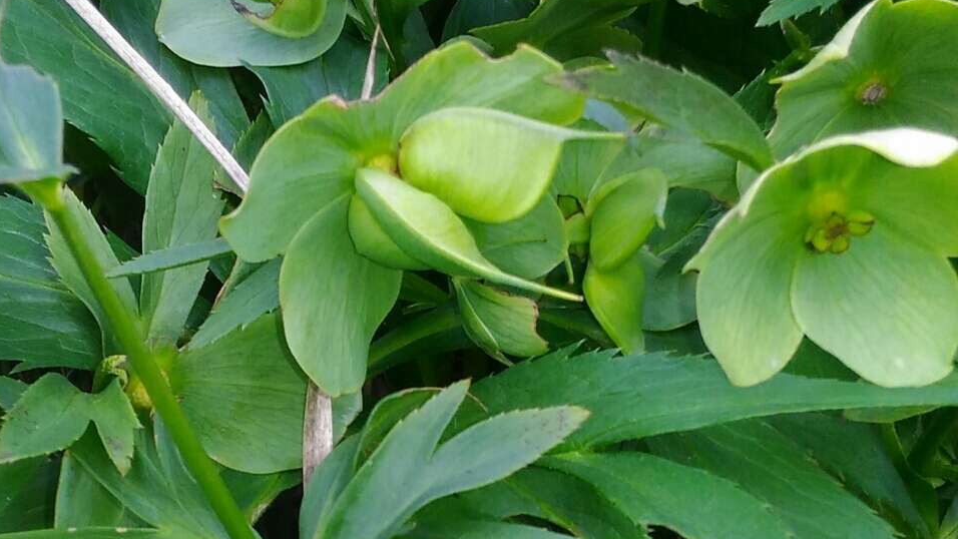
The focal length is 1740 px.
What's the camera depth reading for the green stem near (165, 399)?
=> 8.0 inches
Distance between the green stem near (165, 399) and the seed pod near (482, 160) please
=> 1.9 inches
What is the depth value of the seed pod near (482, 160)?
=> 8.3 inches
Estimate, in the real 3D scene, the distance from point (803, 210) to point (887, 40).
=> 0.9 inches
How far into the scene is point (776, 235), counting from the camera?
=> 8.9 inches
Estimate how far from the lens point (887, 40) is.
=> 8.8 inches
What's the distance to point (600, 460) from the camera position?
=> 9.7 inches
